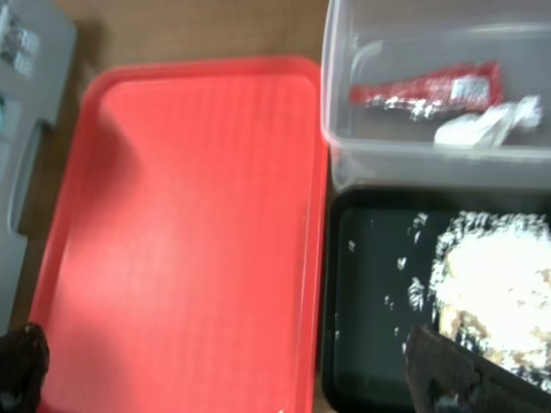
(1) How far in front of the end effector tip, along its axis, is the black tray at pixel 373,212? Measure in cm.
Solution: 24.2 cm
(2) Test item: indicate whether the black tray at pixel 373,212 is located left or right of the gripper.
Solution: Right
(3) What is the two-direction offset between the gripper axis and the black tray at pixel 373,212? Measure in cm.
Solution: Right by 13.6 cm and down by 7.9 cm
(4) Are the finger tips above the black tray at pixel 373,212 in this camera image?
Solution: No
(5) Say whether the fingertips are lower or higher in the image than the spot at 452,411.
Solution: Higher
